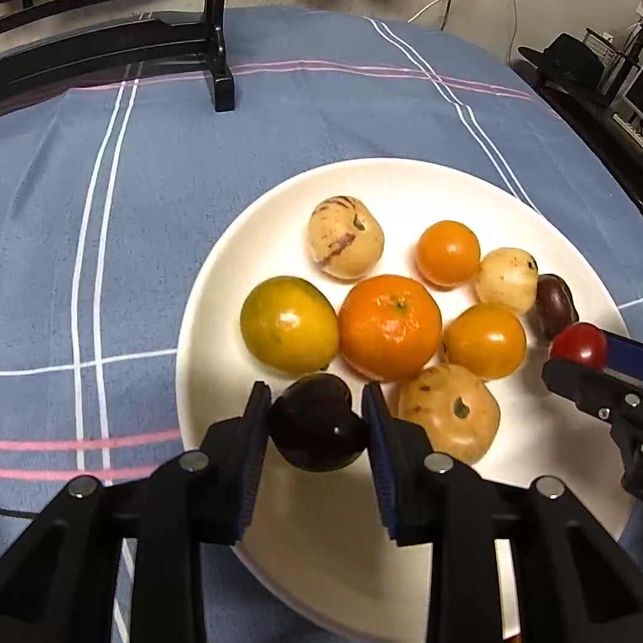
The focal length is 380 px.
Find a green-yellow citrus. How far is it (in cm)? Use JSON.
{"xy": [287, 325], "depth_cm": 13.9}
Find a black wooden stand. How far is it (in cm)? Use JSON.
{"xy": [70, 48], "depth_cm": 22.8}
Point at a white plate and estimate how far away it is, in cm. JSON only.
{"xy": [547, 457], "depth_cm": 16.0}
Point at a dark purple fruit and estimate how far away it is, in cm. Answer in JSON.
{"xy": [315, 424], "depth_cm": 10.3}
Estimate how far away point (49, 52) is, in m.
0.221
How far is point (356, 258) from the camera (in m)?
0.174
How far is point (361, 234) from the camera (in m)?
0.175
